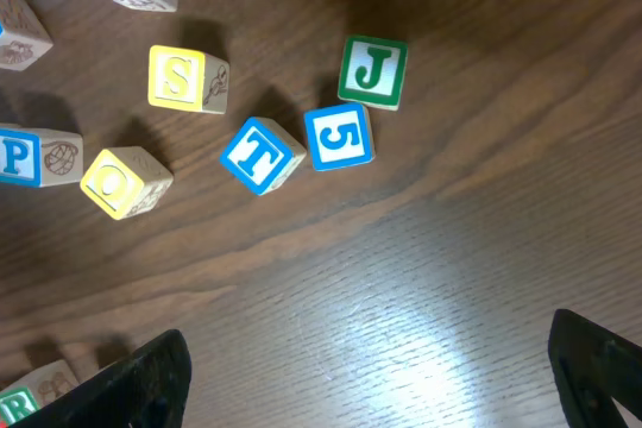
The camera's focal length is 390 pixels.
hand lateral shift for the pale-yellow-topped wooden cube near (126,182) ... Left 5.0 inches.
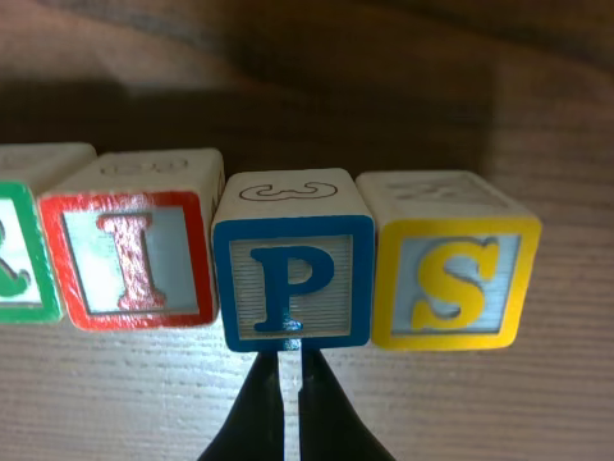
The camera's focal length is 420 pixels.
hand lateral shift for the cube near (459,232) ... Right 1.3 inches.
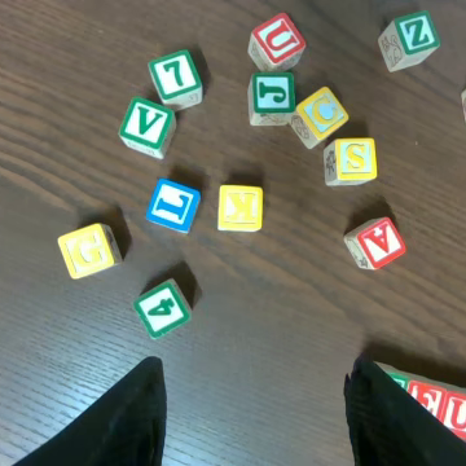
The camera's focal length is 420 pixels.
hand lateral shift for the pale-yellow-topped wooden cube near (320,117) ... Right 1.9 inches.
